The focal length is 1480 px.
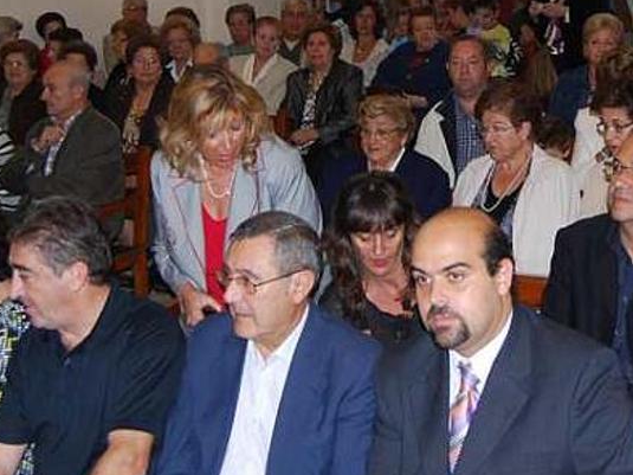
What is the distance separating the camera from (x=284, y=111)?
26.4ft

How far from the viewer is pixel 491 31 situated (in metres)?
10.5

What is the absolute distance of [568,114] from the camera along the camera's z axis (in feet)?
22.8

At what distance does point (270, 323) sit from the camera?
3291 millimetres

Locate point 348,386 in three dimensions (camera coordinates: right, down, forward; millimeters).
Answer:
(70, 329, 3275)

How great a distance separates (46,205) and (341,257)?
2.91 feet

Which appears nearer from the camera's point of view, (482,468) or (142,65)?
(482,468)

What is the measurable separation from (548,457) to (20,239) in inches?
53.8

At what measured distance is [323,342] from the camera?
333cm

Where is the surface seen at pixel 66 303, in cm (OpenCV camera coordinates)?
(-59, 16, 347)

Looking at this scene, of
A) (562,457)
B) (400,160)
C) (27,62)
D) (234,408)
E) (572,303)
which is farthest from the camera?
(27,62)

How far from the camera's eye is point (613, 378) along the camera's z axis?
114 inches

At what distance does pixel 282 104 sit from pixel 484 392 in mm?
5647

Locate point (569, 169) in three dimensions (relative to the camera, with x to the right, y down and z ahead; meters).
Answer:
(0.86, -0.23, 5.08)

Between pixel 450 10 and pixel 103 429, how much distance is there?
802cm

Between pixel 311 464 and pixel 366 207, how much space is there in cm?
95

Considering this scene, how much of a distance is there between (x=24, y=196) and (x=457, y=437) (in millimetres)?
4025

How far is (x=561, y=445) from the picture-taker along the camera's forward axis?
284 centimetres

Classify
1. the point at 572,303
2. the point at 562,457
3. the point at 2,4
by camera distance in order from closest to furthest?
the point at 562,457 < the point at 572,303 < the point at 2,4

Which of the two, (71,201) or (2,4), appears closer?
(71,201)

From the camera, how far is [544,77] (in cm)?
909

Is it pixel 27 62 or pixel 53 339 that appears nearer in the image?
pixel 53 339

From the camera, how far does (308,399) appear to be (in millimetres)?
3280
